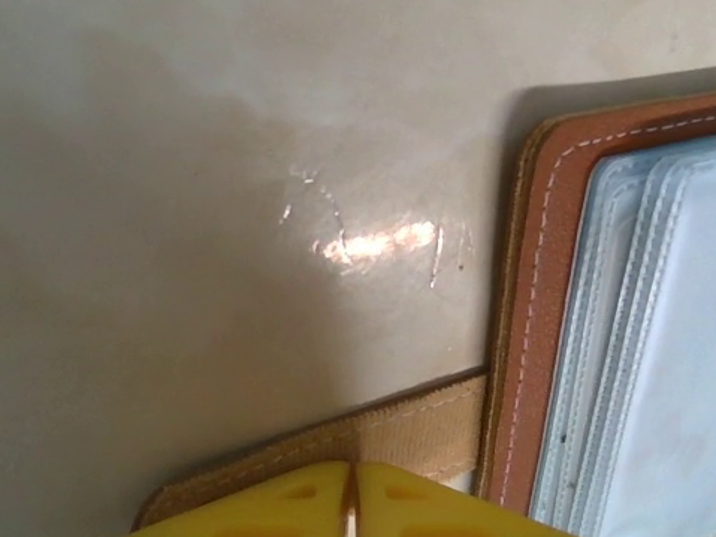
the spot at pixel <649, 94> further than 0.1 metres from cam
no
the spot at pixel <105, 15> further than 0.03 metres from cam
yes
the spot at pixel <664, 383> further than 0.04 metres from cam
yes
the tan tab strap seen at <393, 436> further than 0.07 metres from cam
yes
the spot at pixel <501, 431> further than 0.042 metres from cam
yes
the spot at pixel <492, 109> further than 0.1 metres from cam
no
